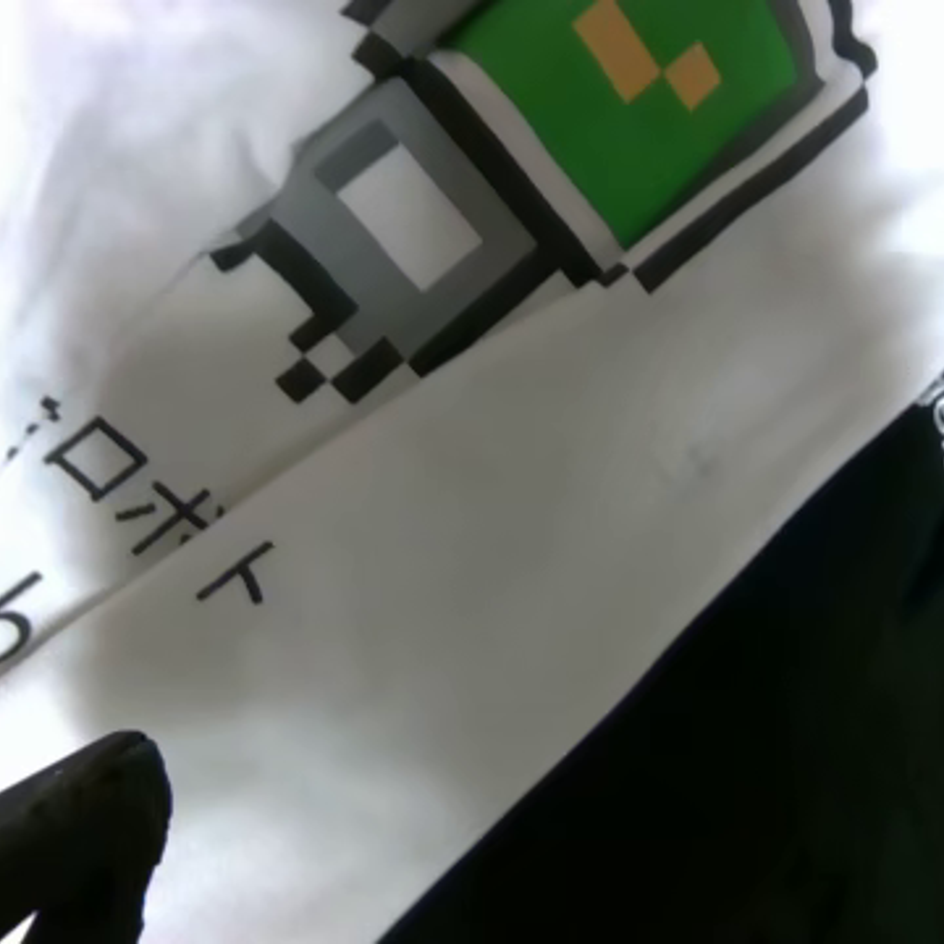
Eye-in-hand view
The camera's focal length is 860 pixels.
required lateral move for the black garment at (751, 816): right
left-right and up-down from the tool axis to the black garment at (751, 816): 0.036 m to the right, 0.062 m down
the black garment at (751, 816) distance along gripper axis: 0.050 m
